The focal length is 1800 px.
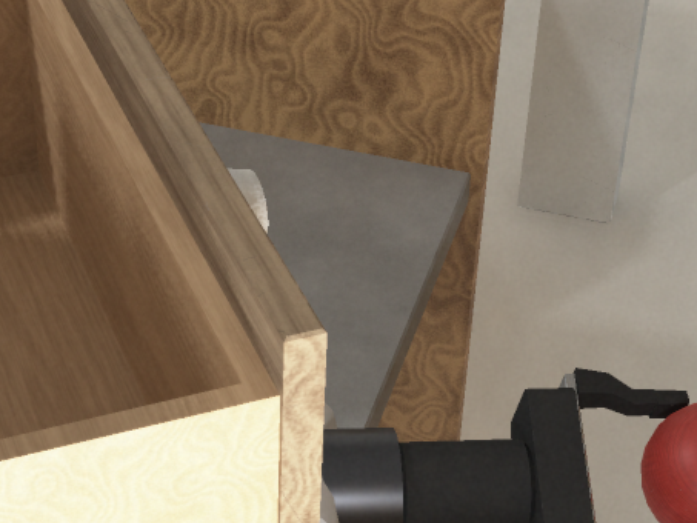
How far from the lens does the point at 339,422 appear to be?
3.955 feet

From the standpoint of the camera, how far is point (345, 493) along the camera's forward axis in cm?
91.0

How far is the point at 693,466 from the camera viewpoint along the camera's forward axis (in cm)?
92.5

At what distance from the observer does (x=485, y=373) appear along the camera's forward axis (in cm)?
227.6

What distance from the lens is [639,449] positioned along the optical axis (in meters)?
2.175

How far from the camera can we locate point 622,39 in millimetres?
2363

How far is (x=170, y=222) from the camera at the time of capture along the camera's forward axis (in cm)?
53.8

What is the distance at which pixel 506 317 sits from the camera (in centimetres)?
236.7
